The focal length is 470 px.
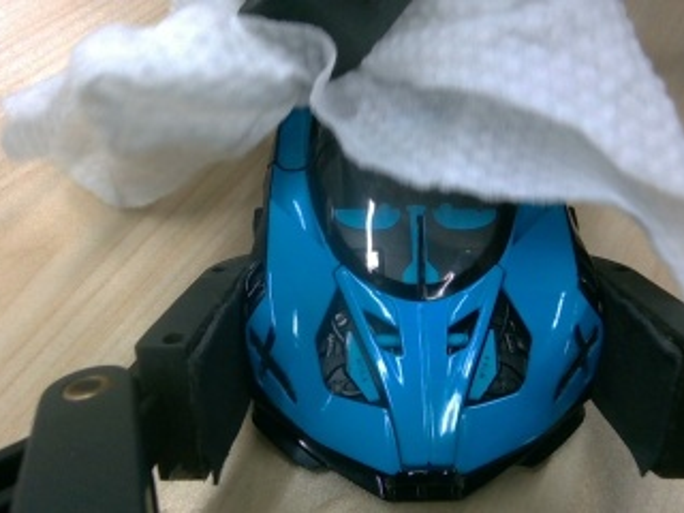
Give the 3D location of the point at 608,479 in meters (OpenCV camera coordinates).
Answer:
(0.053, 0.045, 0.089)

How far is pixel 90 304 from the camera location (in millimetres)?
114

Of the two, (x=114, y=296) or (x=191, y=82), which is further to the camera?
(x=114, y=296)

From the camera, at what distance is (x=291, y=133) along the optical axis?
10.7 cm

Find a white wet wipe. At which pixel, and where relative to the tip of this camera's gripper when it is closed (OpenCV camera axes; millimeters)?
(514, 118), offset (12, -30, -38)

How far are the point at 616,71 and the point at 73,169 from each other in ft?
0.418

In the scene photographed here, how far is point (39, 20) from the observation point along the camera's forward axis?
0.173m

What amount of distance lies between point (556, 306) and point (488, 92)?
0.040 m

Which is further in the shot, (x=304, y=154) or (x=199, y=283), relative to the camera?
(x=304, y=154)

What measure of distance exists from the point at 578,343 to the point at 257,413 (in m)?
0.062

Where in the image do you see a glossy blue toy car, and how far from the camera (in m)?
(420, 343), 0.083 m

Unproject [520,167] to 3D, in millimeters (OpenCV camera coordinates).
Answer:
(30, -15, 76)

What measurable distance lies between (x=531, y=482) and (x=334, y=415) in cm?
4.3

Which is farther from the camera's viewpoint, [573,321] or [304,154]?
[304,154]

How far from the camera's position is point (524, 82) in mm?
73

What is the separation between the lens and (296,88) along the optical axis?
0.305ft

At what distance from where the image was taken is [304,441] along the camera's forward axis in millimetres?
81

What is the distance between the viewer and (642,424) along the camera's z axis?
6.5 centimetres

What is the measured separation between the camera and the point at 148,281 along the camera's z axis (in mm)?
117
